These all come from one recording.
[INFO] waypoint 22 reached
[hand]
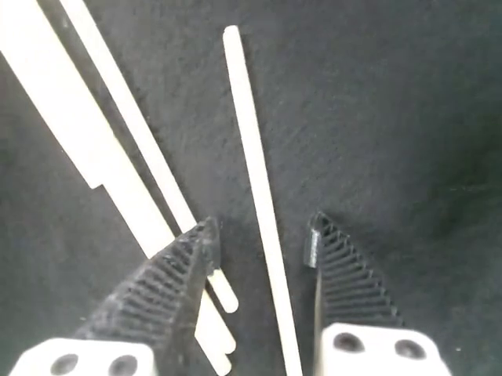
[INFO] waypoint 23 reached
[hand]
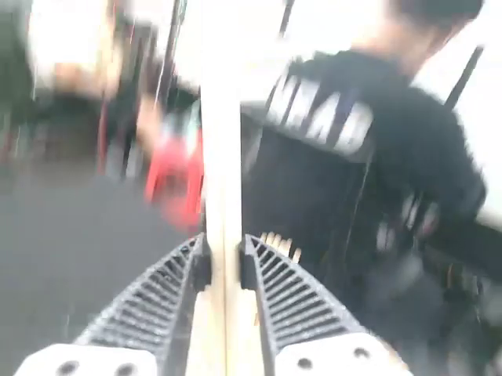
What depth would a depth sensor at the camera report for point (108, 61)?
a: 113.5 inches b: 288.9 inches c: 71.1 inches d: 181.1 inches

c

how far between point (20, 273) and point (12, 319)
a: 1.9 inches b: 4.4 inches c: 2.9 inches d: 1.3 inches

c

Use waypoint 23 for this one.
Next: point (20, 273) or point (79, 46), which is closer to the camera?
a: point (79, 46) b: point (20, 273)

b

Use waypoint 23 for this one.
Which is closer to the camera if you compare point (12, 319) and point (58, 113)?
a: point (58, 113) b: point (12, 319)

b

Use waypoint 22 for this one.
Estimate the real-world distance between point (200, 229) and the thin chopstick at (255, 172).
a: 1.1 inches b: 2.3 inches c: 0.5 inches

a

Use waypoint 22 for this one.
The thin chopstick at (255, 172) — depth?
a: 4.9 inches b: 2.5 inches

a

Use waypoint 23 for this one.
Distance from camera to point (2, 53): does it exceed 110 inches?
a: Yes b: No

b

